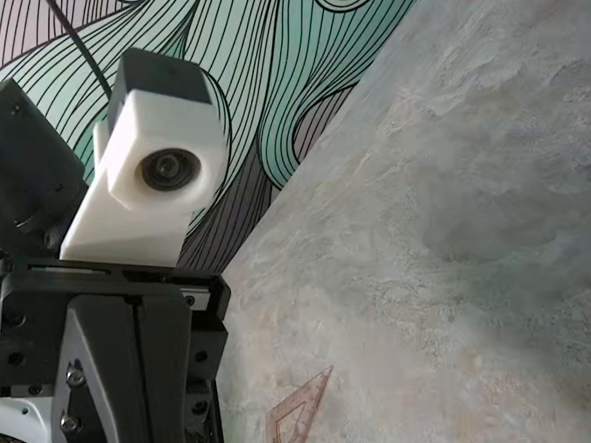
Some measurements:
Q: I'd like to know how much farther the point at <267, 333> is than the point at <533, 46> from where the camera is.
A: 10.4 cm
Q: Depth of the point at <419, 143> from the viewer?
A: 44.1 cm
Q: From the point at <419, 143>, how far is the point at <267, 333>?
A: 23.1 cm
